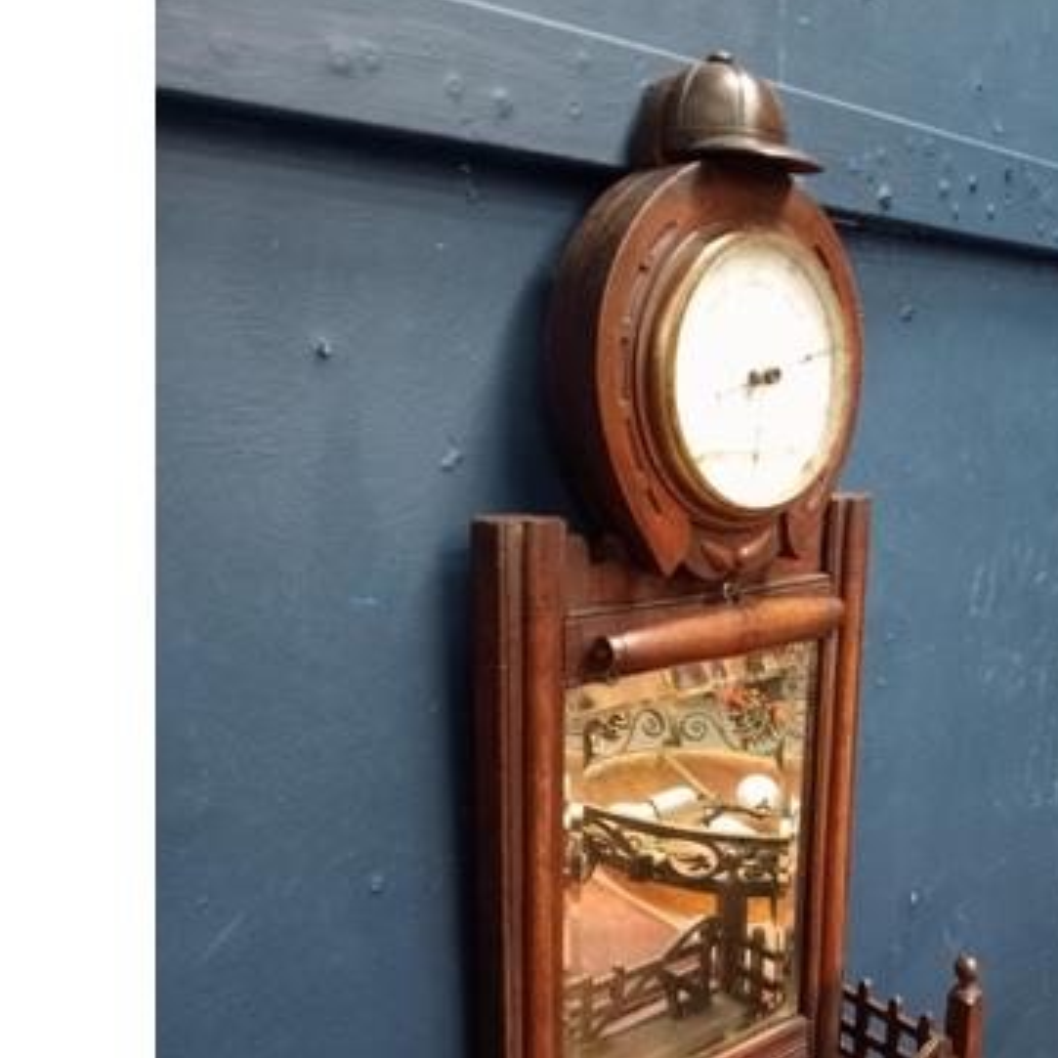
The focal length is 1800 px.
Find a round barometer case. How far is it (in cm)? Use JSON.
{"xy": [704, 350], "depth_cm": 86.2}
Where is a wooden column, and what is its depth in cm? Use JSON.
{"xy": [839, 769], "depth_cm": 100.6}
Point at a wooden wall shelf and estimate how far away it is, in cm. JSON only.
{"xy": [672, 945], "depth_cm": 96.4}
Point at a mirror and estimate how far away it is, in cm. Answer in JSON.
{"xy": [681, 871], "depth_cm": 95.6}
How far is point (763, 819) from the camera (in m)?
0.990
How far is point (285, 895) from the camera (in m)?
0.839
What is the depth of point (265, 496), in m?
0.807
